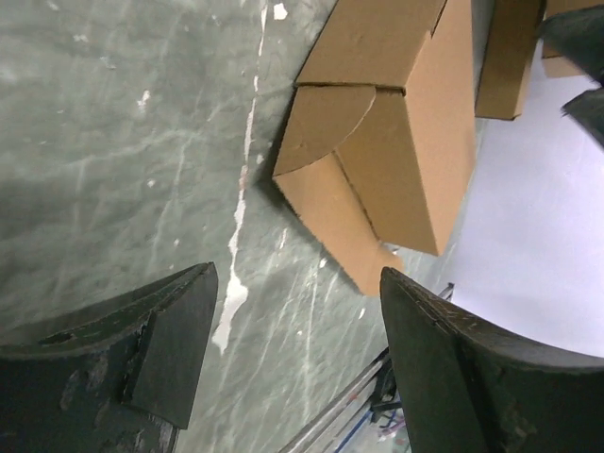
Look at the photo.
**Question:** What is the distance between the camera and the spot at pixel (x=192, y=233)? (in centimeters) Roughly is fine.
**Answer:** 14 cm

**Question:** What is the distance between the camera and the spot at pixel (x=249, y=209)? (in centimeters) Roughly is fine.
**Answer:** 16 cm

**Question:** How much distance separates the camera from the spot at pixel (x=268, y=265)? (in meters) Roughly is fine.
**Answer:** 0.19 m

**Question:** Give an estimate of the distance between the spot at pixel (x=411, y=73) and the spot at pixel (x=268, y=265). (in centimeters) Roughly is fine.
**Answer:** 11 cm

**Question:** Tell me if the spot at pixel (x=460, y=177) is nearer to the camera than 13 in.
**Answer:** yes

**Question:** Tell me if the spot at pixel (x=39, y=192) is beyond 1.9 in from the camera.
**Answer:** yes

